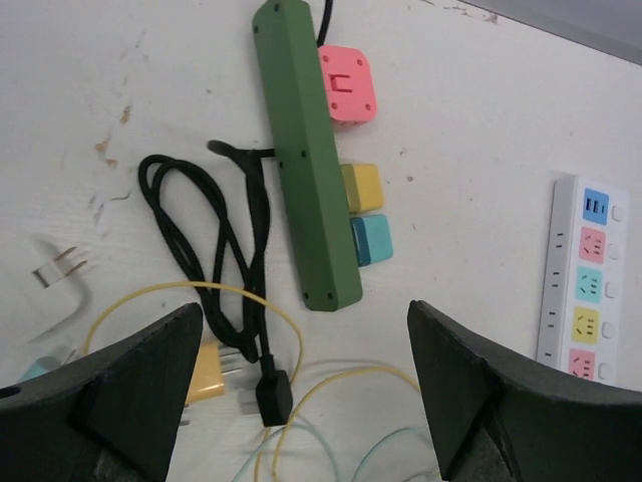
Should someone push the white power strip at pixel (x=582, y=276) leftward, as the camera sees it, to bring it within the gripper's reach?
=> Yes.
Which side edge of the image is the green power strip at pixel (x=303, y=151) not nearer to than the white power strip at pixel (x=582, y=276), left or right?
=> Right.
